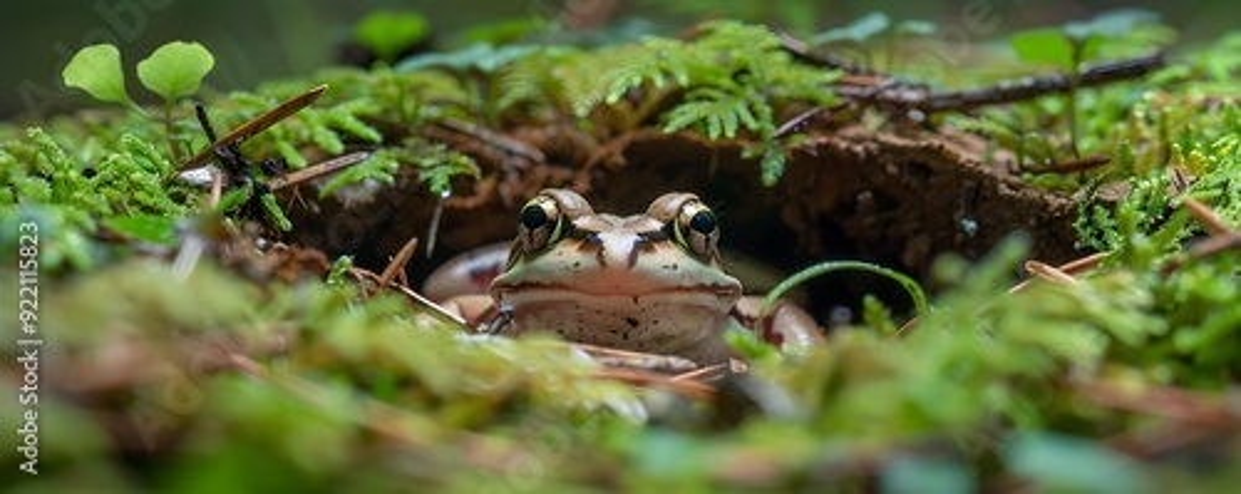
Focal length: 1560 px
object width the tiny green sprout at column 1075, row 48: 18 mm.
the small seedling at column 152, row 73 length: 17 mm.
the green stem at column 1073, row 93 width, estimated: 1 mm.
distance the frog at column 624, row 284 to the small seedling at column 152, row 73: 62 mm.
